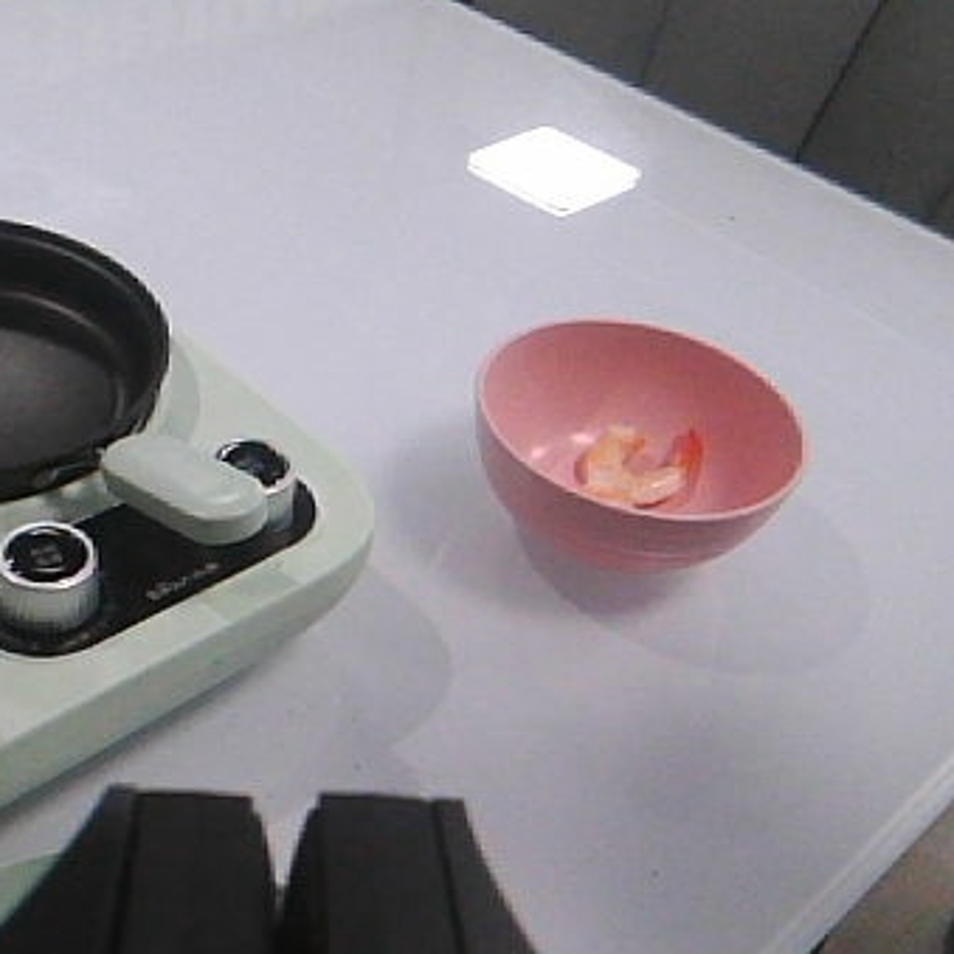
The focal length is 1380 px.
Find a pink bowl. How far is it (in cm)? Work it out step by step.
Pixel: (569, 381)
Opposite edges: (479, 446), (803, 446)
Span in the image = 803 - 479 = 324 px
Actual span ~ 13.6 cm
Distance from the camera = focal length * actual span / span in the image = 1380 * 13.6 / 324 = 57.9 cm
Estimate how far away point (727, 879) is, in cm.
47.4
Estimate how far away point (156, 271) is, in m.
0.715
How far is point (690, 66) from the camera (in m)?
1.097
